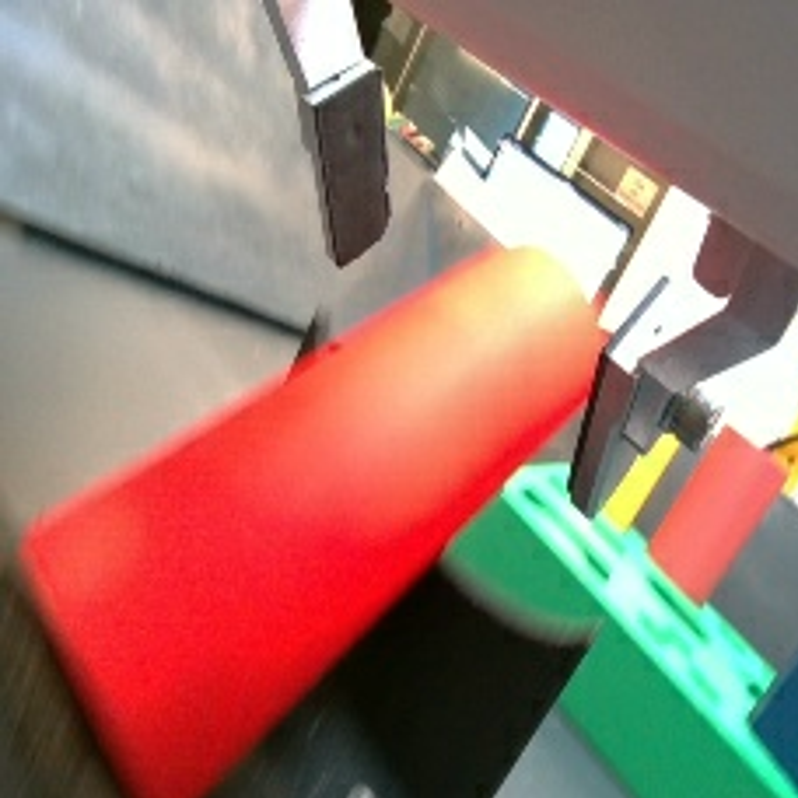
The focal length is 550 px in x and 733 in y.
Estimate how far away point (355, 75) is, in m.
0.16
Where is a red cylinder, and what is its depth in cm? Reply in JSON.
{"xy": [194, 596], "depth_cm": 9.3}
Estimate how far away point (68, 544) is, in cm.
9.1
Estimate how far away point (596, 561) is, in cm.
32.8
